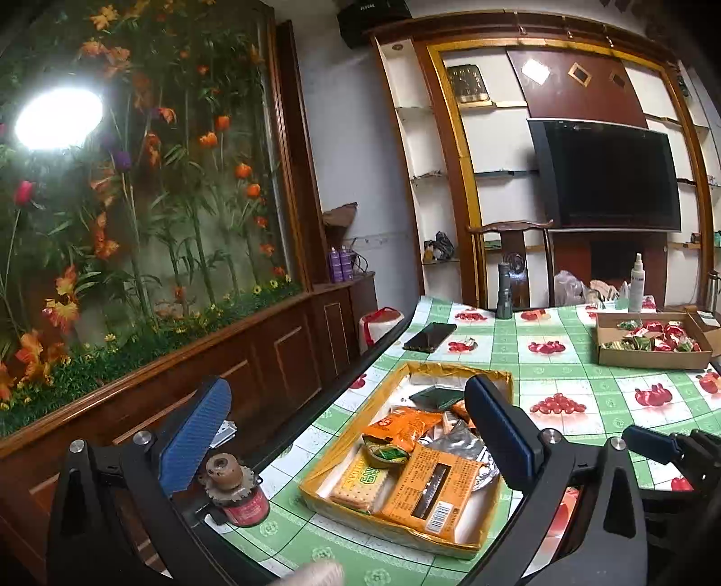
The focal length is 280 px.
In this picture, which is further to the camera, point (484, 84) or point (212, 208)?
point (484, 84)

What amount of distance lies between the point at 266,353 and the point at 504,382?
1.072 m

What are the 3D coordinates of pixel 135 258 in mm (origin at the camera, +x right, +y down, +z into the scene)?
(-739, -132, 762)

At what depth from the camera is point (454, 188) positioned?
4.943 feet

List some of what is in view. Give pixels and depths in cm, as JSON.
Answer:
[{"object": "small red jar", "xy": [237, 489], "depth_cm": 21.2}, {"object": "black phone", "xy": [428, 337], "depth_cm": 63.9}, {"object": "orange box", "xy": [433, 489], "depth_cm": 19.7}, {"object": "shallow yellow tray", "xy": [334, 451], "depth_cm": 28.3}, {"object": "dark green packet", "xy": [435, 397], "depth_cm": 37.7}, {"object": "biscuit pack", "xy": [361, 480], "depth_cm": 25.2}]

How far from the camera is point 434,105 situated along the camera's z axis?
1387 millimetres

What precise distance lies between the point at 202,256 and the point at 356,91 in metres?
1.677

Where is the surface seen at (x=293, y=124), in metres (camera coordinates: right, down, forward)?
(-0.346, -1.113, 1.537)

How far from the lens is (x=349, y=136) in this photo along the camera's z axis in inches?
71.82

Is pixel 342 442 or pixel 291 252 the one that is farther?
pixel 291 252

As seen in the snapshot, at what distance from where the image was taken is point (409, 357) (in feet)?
1.890

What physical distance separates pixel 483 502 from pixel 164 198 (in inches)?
47.46

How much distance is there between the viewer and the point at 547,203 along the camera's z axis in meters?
1.238

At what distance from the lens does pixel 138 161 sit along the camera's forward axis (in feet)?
2.334

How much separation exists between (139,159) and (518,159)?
1984 millimetres

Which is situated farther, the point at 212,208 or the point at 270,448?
the point at 212,208

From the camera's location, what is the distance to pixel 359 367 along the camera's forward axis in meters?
0.549

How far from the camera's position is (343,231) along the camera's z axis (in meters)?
2.023
